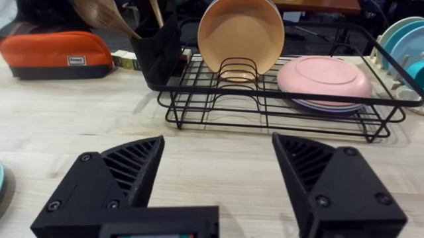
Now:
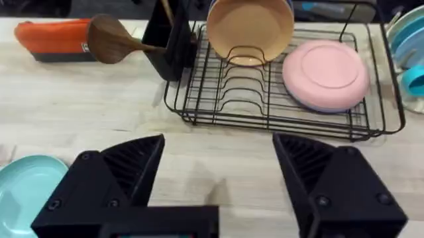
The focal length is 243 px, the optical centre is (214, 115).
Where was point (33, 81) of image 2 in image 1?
[2, 94]
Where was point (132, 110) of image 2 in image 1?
[107, 116]
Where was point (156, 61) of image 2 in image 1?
[142, 53]
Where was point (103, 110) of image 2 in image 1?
[73, 116]
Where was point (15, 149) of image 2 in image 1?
out of view
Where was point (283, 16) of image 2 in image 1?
[272, 27]
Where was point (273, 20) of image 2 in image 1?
[263, 32]
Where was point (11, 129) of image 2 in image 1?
out of view
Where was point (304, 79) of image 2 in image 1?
[301, 78]
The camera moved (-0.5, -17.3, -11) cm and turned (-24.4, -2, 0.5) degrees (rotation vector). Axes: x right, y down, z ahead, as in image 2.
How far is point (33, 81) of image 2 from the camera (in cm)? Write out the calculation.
Same point in image 1: (2, 94)
Lens distortion: small
Corrected for the turn = (2, 94) rotated by (24.4, 2, -0.5) degrees = (-12, -17)
Disparity in y = -17 - 81 = -98 px
Pixels from centre = -17 - 115 = -132 px
Depth = (focal length × move down - pixels from centre × move ahead) / disparity = (243 × (-17.3) - (-132) × (-11)) / (-98) = (-4203.9 - 1452) / (-98) = -5655.9 / (-98) = 57.7 cm
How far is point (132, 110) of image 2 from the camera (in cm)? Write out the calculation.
Same point in image 1: (107, 116)
Lens distortion: small
Corrected for the turn = (107, 116) rotated by (24.4, 2, -0.5) degrees = (107, 8)
Disparity in y = 8 - 110 = -102 px
Pixels from centre = 8 - 115 = -107 px
Depth = (focal length × move down - pixels from centre × move ahead) / disparity = (243 × (-17.3) - (-107) × (-11)) / (-102) = (-4203.9 - 1177) / (-102) = -5380.9 / (-102) = 52.8 cm
